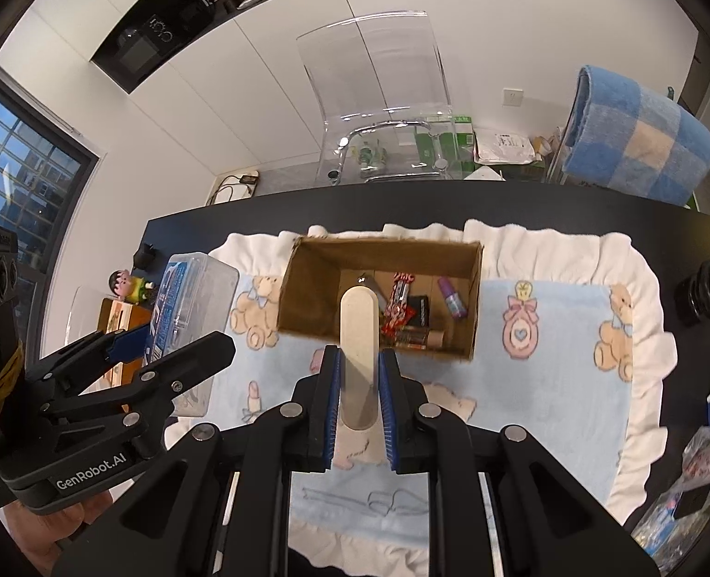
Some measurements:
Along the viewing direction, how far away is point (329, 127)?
102.5 centimeters
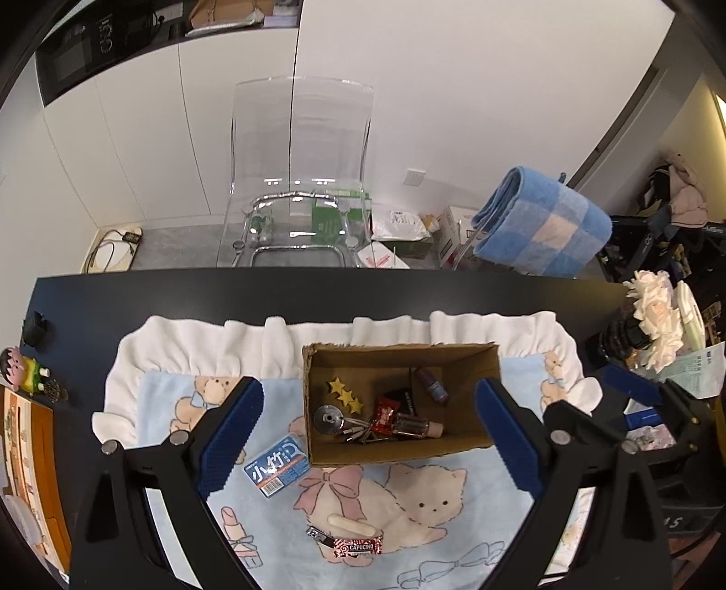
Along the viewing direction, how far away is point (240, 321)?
36.2 centimeters
